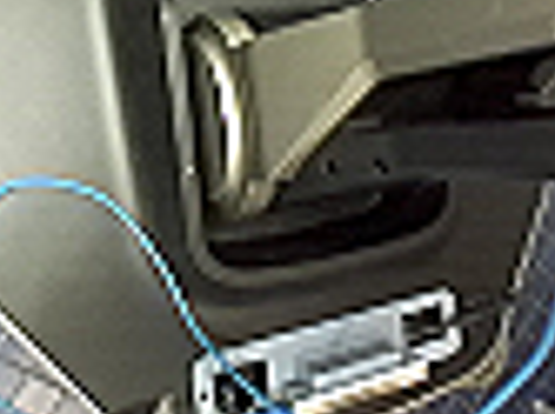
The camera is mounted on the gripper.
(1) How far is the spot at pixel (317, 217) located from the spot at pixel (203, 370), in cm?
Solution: approximately 14.7 centimetres
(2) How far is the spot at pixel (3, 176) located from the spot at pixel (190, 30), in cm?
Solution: approximately 14.0 centimetres
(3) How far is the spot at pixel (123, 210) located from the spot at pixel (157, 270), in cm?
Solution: approximately 4.5 centimetres
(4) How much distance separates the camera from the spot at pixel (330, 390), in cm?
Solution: approximately 40.8 centimetres
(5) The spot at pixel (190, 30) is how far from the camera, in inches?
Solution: approximately 13.7 inches
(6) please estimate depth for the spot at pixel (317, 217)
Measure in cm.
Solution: approximately 46.8 centimetres
